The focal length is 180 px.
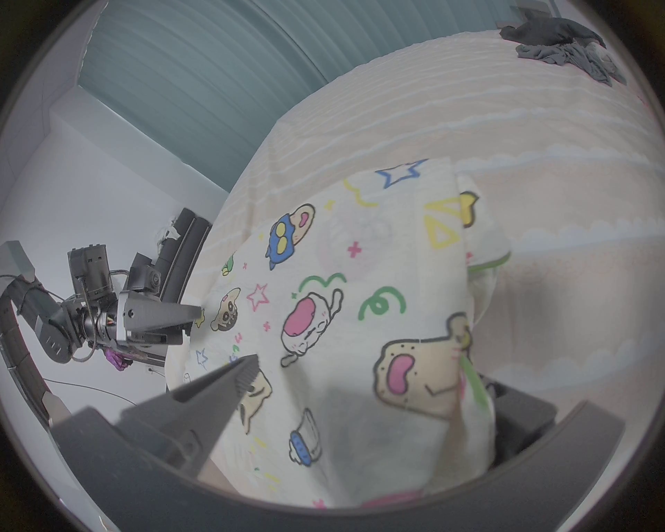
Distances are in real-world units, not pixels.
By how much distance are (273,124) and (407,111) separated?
156.2 centimetres

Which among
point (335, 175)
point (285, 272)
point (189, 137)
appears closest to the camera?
point (285, 272)

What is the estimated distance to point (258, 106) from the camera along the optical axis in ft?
3.549

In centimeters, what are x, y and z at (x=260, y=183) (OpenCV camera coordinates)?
(-16.9, -19.6, 38.8)

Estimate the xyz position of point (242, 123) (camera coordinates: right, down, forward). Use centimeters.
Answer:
(-79.2, -125.4, 121.8)

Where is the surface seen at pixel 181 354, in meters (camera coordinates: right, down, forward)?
(-0.335, 0.197, 0.300)

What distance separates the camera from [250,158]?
5.195 feet

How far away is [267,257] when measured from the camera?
17.1cm

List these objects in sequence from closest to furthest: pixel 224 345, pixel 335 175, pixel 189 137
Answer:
1. pixel 224 345
2. pixel 335 175
3. pixel 189 137

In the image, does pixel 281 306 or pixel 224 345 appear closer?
pixel 281 306

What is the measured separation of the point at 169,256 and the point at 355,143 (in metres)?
1.981

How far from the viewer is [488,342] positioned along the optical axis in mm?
63

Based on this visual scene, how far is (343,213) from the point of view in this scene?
117 mm

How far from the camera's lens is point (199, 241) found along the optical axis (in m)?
1.647

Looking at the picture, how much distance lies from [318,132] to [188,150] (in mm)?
2004

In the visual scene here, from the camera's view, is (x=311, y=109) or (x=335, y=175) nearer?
(x=335, y=175)

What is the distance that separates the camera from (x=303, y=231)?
5.50 inches

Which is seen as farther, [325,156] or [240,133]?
[240,133]

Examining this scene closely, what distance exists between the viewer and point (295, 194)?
0.254m

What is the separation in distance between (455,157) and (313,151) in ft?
0.839

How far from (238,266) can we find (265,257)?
0.068 meters

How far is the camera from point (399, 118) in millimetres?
196

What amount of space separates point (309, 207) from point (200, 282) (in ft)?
1.328
